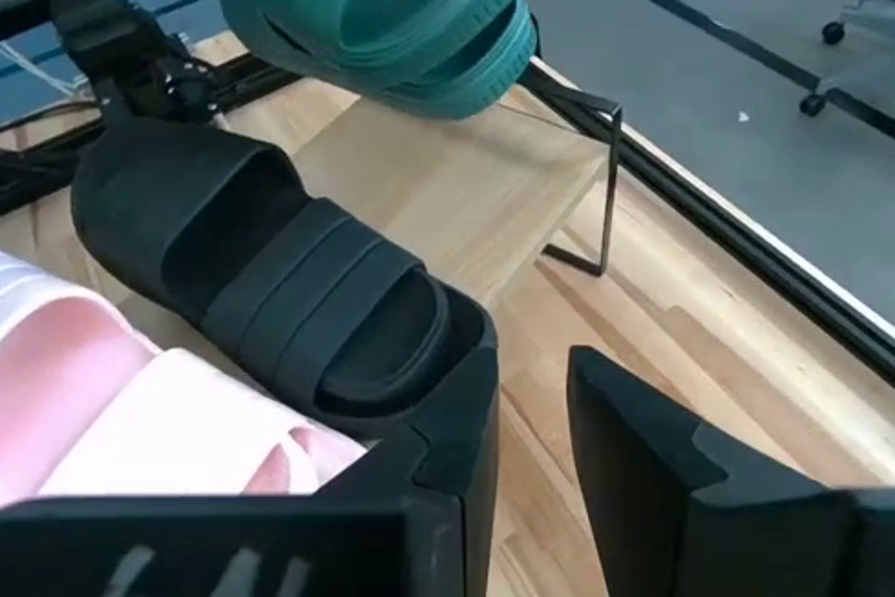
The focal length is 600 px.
From the end effector fingertips to the pink slide near (42, 406) it is 26 cm.
